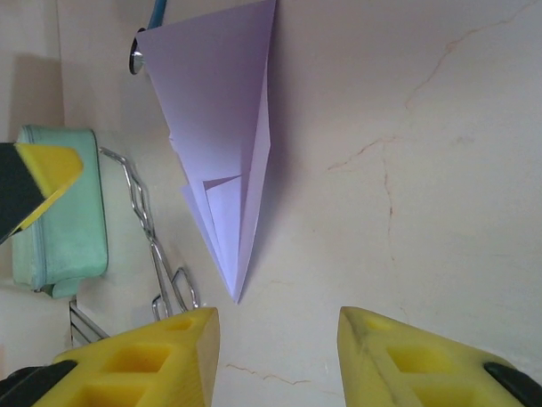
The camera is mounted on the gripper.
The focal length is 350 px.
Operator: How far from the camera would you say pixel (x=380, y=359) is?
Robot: 6.5 cm
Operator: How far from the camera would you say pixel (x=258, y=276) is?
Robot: 25.1 cm
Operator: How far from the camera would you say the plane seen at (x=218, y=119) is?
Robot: 22.3 cm
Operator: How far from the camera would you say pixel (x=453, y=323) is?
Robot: 15.1 cm
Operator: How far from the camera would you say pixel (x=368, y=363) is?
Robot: 6.6 cm
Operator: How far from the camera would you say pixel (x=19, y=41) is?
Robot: 65.2 cm
